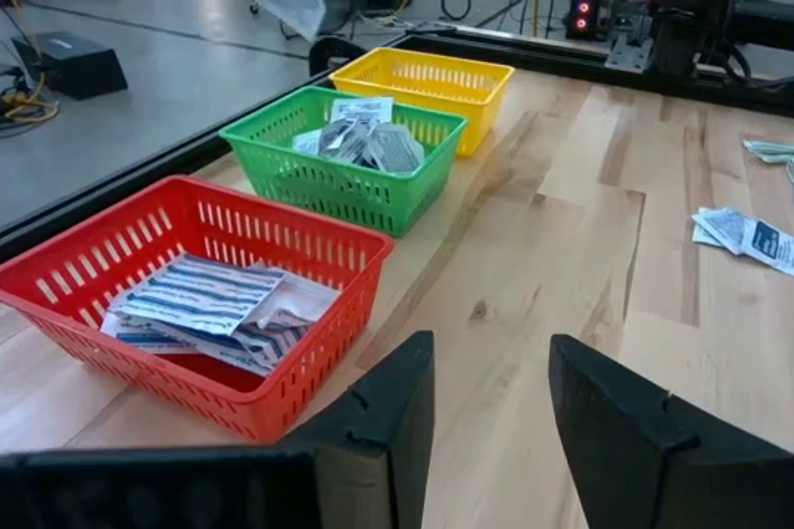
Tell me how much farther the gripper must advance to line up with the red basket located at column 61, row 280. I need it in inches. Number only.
4.8
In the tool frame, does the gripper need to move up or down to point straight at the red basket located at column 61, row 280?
down
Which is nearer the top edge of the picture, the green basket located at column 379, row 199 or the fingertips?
the green basket located at column 379, row 199
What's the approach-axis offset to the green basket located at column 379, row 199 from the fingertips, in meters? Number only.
0.220
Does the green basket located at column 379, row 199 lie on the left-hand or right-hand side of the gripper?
left
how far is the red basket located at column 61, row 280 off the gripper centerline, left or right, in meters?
left 0.206
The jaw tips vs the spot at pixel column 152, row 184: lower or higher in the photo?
lower
